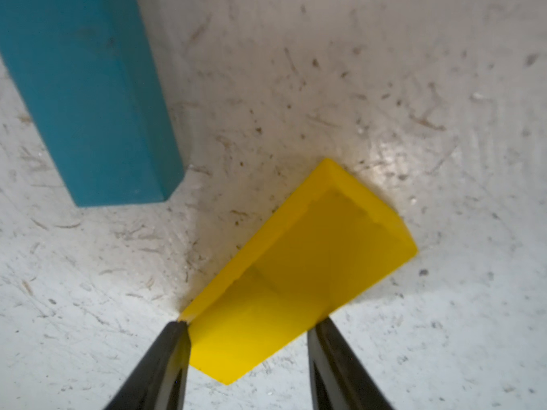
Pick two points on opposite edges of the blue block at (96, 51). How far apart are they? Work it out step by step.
True span ≈ 3.3 cm
Endpoints: (19, 90), (144, 29)
Span in pixels = sqrt((144 - 19)^2 + (90 - 29)^2) = 139 px
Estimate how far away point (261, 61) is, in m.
0.066
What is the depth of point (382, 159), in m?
0.074
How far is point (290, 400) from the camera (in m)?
0.132
